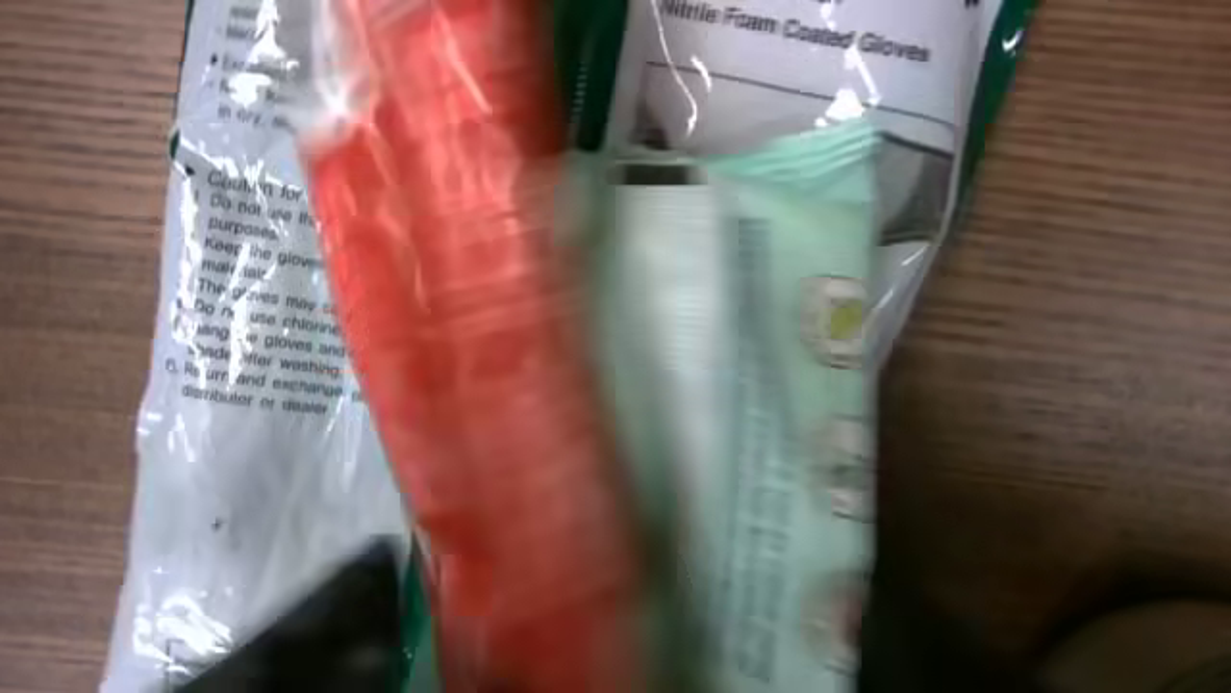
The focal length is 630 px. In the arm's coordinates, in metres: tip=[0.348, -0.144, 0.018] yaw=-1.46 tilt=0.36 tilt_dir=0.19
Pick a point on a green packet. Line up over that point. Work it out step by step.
Green packet: at (737, 239)
Spot straight below the gripper: (611, 568)
Gap right in the picture ≈ 0.017 m
Gap up in the picture ≈ 0.049 m
Picture right, in the arm's axes = (cos(yaw), sin(yaw)) = (cos(-1.46), sin(-1.46)) = (0.111, -0.994)
Picture up, in the arm's axes = (-sin(yaw), cos(yaw)) = (0.994, 0.111)
Move = gap right × picture right + gap up × picture up = 0.017 × (0.111, -0.994) + 0.049 × (0.994, 0.111) = (0.051, -0.011) m
Goal = tip + move = (0.348, -0.144) + (0.051, -0.011) = (0.399, -0.155) m
Length of the move = √(0.051² + (-0.011)²) = 0.052 m
Lined up to begin with (within 0.02 m)? 0.052 ≥ 0.02, so no
